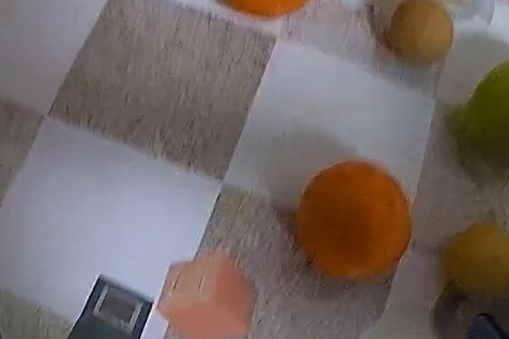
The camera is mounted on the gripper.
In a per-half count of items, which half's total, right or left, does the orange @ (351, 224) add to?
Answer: right
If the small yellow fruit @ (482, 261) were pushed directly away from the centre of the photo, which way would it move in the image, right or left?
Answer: right
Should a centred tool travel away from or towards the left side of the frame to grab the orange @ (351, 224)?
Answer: away from
